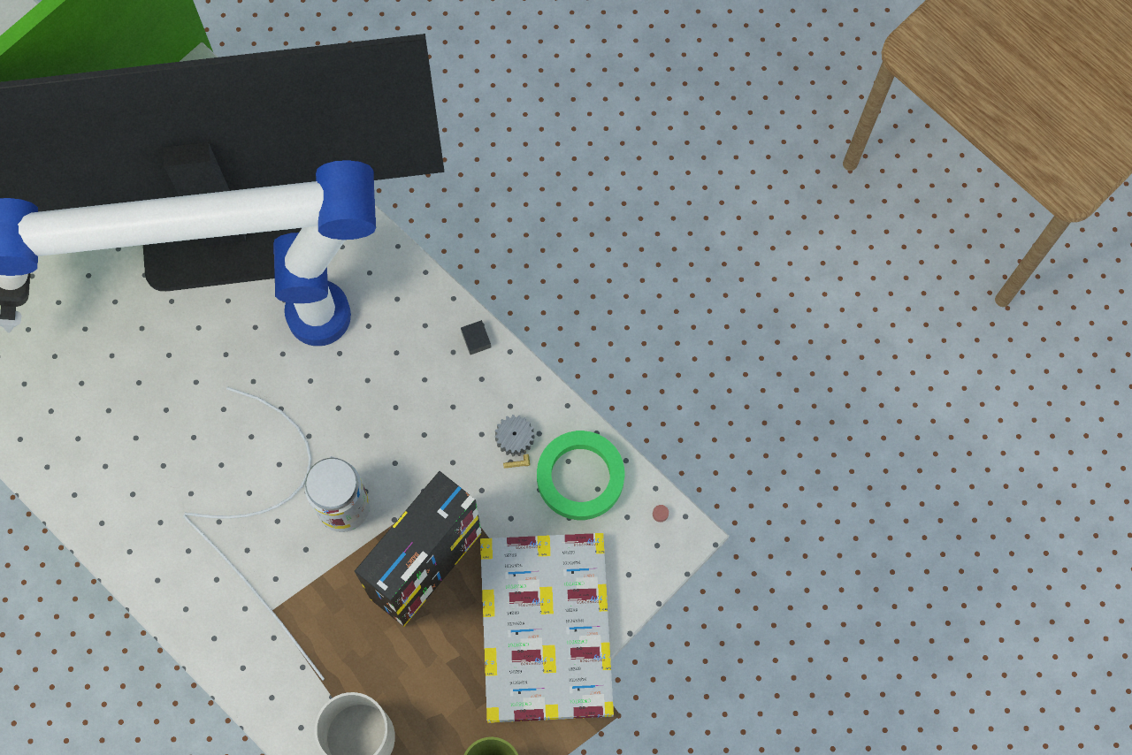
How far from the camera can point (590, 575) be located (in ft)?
7.506

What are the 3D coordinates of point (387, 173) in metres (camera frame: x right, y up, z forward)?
(-0.230, 0.263, 2.341)

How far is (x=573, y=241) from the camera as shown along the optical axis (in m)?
3.361

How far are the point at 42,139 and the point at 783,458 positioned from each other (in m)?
1.570

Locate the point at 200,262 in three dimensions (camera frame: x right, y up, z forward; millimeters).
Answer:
(-487, 154, 2419)

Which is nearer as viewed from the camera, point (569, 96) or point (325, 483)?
point (325, 483)

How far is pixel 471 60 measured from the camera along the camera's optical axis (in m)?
3.463

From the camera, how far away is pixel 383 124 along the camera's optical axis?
2.196 metres

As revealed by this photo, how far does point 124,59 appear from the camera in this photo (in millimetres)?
2396

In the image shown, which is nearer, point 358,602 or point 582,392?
point 358,602

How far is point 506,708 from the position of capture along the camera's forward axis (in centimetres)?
224.0

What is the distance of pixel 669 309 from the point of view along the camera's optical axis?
10.909 ft

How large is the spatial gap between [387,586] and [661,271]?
137.2 cm

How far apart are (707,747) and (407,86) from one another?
4.776 feet

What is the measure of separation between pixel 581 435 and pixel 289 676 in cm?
47.9

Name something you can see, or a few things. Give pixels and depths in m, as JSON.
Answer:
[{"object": "block", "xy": [476, 337], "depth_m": 2.386}, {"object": "jar", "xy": [337, 494], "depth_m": 2.203}]

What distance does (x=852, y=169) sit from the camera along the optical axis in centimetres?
339.9

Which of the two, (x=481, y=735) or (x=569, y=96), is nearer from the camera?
(x=481, y=735)
